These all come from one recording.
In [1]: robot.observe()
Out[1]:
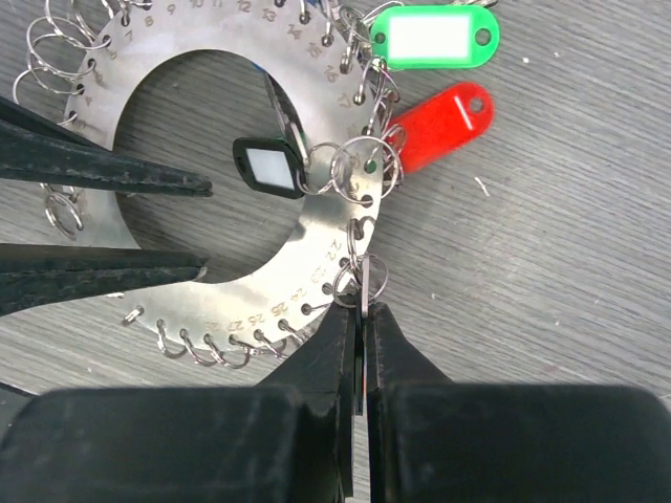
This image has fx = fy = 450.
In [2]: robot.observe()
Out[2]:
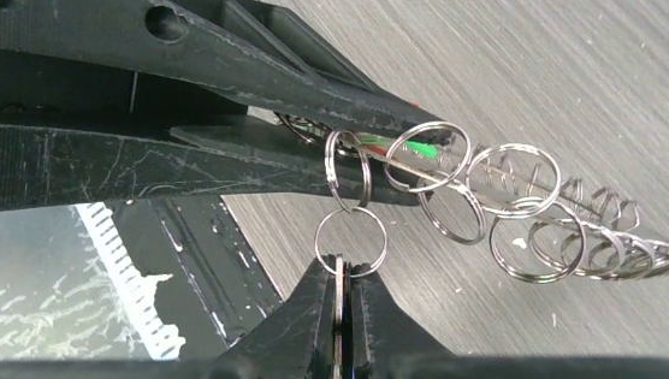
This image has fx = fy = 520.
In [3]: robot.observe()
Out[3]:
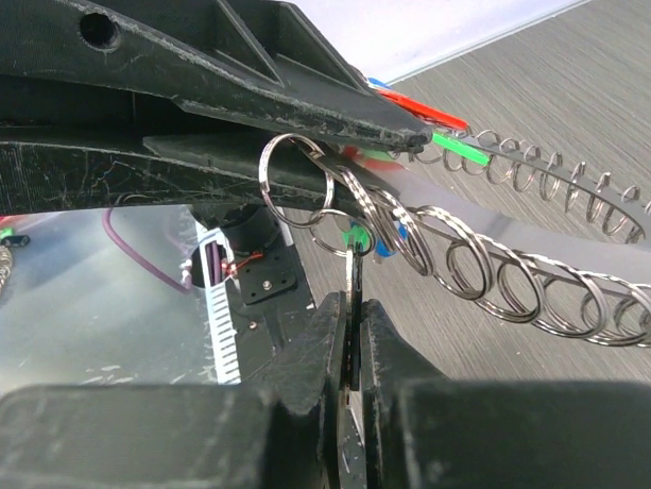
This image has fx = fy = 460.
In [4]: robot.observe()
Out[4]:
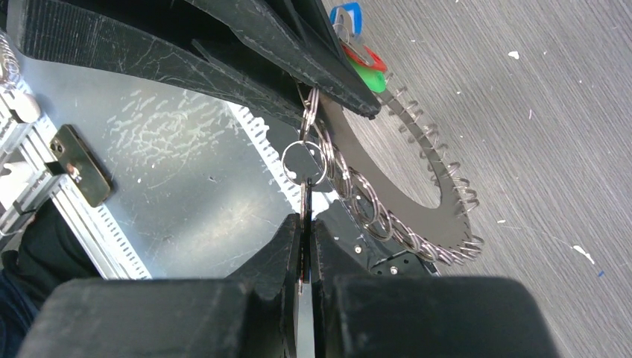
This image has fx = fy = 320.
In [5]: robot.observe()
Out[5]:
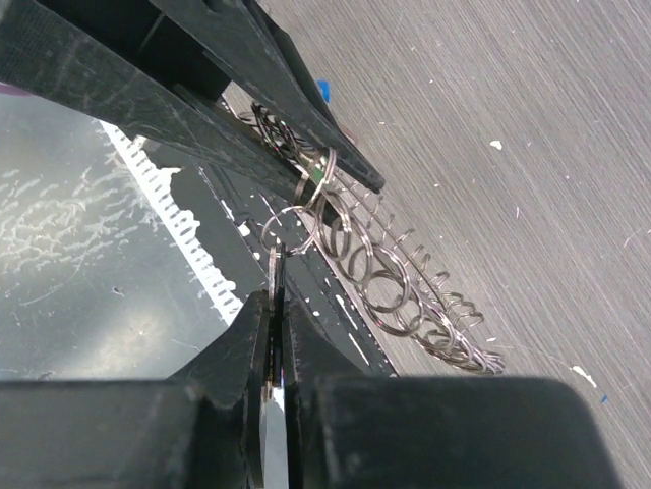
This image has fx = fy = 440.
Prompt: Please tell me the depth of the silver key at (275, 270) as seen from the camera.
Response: 12.5 centimeters

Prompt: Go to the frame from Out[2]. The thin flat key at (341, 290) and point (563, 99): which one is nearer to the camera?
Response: the thin flat key at (341, 290)

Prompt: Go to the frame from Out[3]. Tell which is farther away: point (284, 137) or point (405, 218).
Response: point (284, 137)

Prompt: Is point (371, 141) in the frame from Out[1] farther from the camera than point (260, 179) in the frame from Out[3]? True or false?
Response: true

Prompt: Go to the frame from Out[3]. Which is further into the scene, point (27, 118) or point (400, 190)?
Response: point (27, 118)

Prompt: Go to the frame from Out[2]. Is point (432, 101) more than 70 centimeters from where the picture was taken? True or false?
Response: false

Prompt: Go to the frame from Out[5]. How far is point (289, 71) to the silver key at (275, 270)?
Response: 6.0 centimeters

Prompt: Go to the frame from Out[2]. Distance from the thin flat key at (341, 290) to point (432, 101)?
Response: 37.0 centimeters

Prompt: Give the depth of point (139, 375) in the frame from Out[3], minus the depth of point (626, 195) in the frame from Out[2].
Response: 14.8 centimeters

